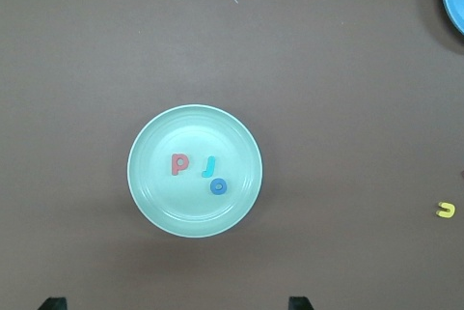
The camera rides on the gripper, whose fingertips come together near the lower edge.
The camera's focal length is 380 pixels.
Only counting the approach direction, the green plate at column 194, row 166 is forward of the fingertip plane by 40.4 cm.
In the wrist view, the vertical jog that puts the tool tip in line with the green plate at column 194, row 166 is 2.2 cm up.
